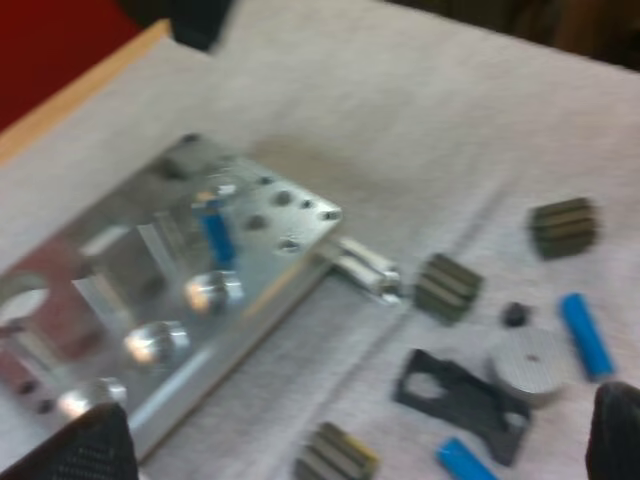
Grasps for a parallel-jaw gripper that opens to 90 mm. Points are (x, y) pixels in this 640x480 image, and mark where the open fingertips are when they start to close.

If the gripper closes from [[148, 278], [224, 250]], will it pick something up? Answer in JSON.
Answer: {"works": false, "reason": "finger_hits_object"}

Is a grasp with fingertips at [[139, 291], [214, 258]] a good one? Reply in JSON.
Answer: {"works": false, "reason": "finger_hits_object"}

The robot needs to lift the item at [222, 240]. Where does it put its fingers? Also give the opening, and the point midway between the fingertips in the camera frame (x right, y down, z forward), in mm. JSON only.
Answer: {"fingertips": [[194, 246], [247, 227]], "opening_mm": 39, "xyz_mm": [-78, -10, 428]}

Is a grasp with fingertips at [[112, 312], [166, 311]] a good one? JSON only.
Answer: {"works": false, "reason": "finger_hits_object"}

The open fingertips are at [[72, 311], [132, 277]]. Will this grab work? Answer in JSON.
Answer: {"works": true}

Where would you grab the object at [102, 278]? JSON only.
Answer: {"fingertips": [[80, 296], [131, 295]]}

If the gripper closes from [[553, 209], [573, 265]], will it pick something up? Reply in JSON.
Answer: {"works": true}

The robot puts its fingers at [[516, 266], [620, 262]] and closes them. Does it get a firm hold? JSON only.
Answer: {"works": false, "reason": "slips"}

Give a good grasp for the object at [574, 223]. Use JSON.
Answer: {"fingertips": [[518, 244], [608, 230]]}

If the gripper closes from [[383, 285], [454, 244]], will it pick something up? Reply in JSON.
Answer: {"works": false, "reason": "slips"}

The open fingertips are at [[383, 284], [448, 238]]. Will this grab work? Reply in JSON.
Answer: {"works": false, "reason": "misses"}

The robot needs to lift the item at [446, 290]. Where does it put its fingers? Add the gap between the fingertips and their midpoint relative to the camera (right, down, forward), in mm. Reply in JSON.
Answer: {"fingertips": [[419, 263], [487, 322]], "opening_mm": 69, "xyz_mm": [88, 30, 448]}

